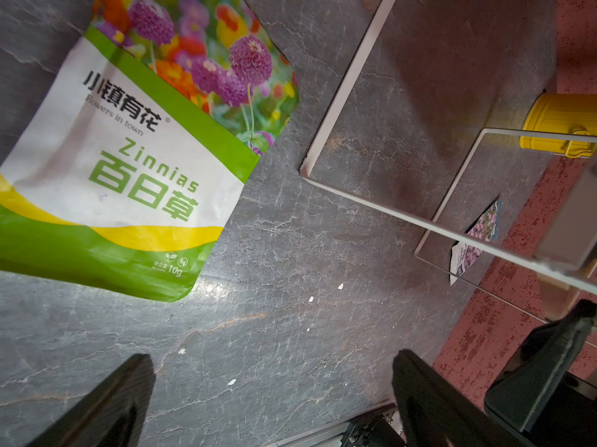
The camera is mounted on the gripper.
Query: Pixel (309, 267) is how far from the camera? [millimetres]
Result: 269 millimetres.
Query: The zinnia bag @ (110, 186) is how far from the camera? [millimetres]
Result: 126 millimetres.
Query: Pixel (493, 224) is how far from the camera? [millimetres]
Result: 584 millimetres.
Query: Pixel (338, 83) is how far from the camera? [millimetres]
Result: 209 millimetres.
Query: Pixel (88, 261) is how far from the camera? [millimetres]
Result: 132 millimetres.
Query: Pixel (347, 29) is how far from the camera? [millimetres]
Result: 197 millimetres.
